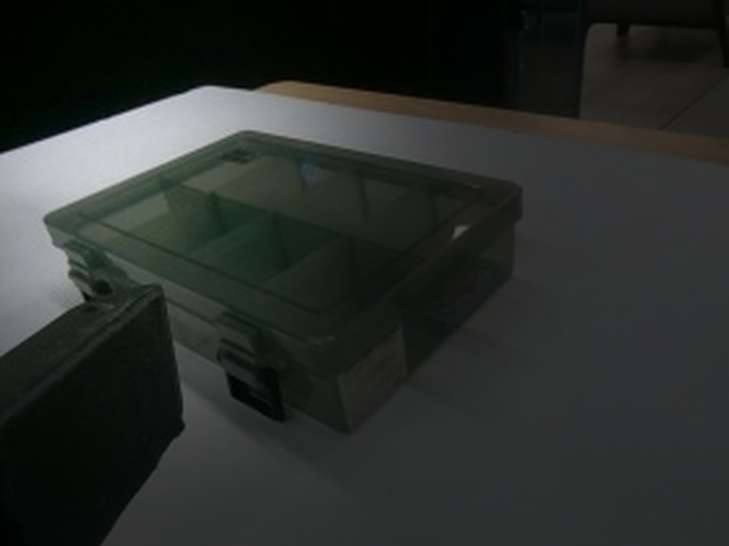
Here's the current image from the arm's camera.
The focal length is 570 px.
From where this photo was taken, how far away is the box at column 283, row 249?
Around 25.0 cm.

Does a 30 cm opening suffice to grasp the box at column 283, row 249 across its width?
Yes.

